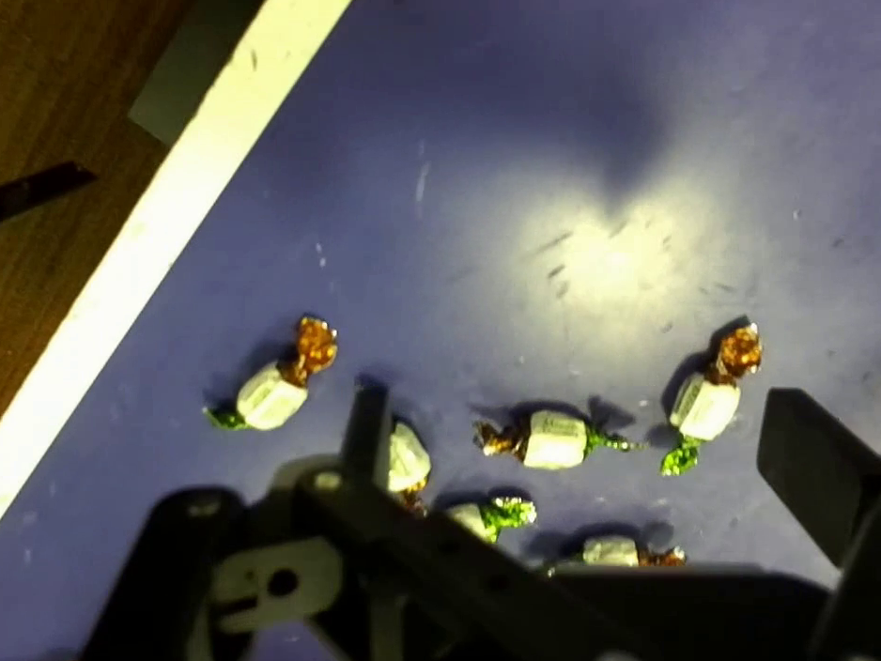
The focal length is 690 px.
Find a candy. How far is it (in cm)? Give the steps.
Pixel: (273, 392)
Endpoints: (230, 429), (334, 331)
Span in the image = √((334 − 230)² + (429 − 331)²) = 143 px
True span ≈ 5.4 cm
Depth = focal length × true span / span in the image = 690 × 5.4 / 143 = 26.1 cm
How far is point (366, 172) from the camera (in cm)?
22.3
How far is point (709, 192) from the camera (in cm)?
22.3
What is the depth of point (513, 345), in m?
0.248
